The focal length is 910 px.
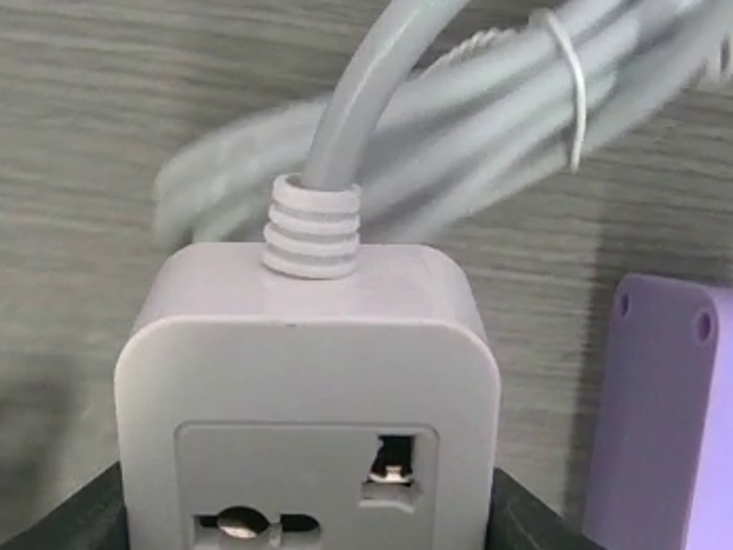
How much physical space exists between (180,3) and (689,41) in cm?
10.4

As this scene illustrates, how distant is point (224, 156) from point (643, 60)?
8.4 cm

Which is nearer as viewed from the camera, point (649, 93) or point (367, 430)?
point (367, 430)

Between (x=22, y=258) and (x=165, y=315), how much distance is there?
0.106 metres

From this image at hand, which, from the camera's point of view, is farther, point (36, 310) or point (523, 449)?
point (523, 449)

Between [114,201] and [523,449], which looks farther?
[523,449]

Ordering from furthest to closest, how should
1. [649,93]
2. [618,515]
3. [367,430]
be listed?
[618,515] > [649,93] > [367,430]

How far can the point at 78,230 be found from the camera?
20.2 centimetres

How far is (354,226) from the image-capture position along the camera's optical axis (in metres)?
0.118

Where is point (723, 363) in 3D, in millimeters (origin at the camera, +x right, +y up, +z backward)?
(68, -17, -176)

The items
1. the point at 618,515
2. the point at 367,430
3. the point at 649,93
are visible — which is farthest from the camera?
the point at 618,515

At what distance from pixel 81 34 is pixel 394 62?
0.110m

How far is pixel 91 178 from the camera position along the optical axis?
0.201 metres

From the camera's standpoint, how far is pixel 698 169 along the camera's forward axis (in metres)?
0.222

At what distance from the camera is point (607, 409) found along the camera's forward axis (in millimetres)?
218

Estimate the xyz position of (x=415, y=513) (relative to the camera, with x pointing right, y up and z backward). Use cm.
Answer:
(0.6, -3.0, -11.4)

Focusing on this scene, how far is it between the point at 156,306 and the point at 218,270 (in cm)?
1.1

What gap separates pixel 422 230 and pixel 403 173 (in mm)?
12

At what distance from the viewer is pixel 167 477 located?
0.369ft

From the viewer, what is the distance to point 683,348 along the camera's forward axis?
18.8 cm

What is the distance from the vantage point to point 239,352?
0.109 m

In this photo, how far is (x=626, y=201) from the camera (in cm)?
22.0

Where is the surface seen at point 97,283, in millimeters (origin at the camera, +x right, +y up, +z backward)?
(-60, -2, -203)
